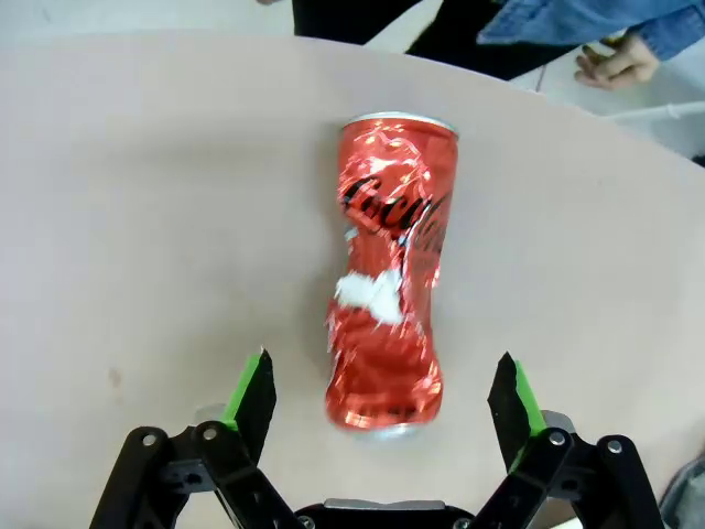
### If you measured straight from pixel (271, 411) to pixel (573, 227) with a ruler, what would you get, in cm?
20.3

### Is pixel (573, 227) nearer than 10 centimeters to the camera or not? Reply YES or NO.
NO

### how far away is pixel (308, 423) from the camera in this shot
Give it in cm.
19.5

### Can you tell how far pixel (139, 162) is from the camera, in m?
0.161

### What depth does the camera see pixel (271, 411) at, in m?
0.135

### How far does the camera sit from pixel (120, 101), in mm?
155

